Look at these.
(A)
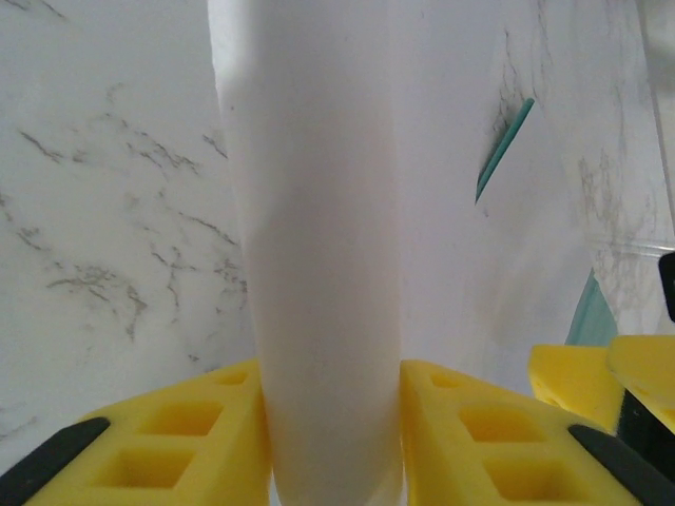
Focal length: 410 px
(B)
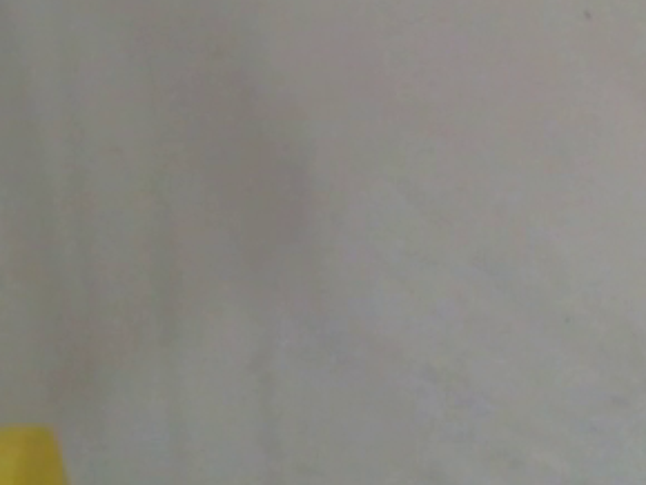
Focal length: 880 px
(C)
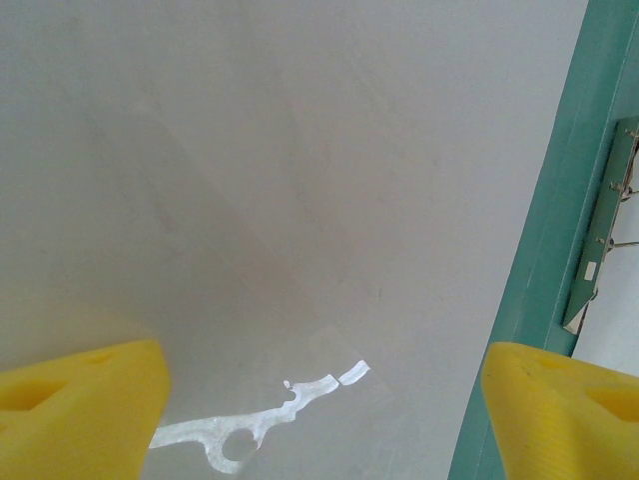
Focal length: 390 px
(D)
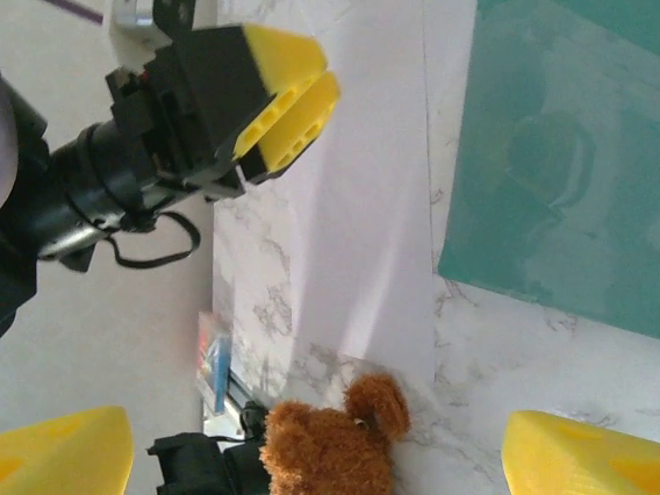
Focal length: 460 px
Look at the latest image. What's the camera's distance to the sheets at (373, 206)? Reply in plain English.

37.5 cm.

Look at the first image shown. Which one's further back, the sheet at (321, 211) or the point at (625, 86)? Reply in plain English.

The point at (625, 86) is the more distant one.

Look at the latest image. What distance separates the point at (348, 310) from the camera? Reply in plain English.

Roughly 41.0 cm from the viewpoint.

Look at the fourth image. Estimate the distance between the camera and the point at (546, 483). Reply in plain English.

About 7.8 cm.

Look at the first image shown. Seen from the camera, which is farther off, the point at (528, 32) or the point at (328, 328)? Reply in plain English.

That would be the point at (528, 32).

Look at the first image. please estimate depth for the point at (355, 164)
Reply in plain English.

Close to 6.6 cm.

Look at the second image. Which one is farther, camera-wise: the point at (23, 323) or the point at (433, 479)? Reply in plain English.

It's the point at (433, 479).

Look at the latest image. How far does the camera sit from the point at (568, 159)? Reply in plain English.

About 23.7 cm.

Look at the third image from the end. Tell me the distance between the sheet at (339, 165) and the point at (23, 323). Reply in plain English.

roughly 5.5 cm

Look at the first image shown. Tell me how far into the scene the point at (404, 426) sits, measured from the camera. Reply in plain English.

I'd say 8.6 cm.

